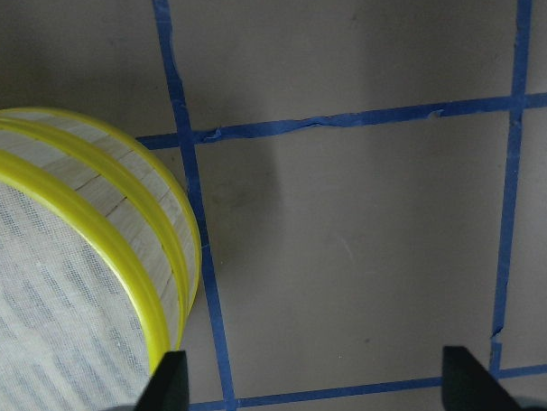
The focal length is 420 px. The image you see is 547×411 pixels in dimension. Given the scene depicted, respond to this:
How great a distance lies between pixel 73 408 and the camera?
0.881ft

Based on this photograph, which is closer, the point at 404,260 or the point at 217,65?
the point at 217,65

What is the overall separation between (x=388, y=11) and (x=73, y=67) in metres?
0.21

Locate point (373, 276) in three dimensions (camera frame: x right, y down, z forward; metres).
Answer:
(0.081, 0.058, 0.336)

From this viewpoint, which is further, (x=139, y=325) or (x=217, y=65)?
(x=217, y=65)

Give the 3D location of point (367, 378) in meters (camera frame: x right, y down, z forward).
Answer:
(0.084, 0.154, 0.369)

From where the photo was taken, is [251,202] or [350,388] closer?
[251,202]

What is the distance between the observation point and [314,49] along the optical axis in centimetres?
27.9

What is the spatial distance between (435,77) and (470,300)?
0.19 m

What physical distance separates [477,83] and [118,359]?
0.30m

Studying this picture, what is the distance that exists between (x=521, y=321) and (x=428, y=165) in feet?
0.55

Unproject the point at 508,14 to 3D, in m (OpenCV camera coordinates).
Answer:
(0.157, -0.127, 0.273)

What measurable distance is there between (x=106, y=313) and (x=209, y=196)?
0.358 feet

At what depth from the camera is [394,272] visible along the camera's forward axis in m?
0.34

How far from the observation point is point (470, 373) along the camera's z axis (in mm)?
123

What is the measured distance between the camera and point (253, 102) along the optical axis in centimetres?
29.1

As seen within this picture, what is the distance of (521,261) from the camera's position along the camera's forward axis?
33.3 cm

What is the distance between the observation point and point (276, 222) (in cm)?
32.0

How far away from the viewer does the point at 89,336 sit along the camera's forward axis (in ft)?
0.82

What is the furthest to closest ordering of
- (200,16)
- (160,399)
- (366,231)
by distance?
1. (366,231)
2. (200,16)
3. (160,399)

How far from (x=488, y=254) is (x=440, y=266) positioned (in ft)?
0.13

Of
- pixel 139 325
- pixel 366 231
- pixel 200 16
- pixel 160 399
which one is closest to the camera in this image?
pixel 160 399

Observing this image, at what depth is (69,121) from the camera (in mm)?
264
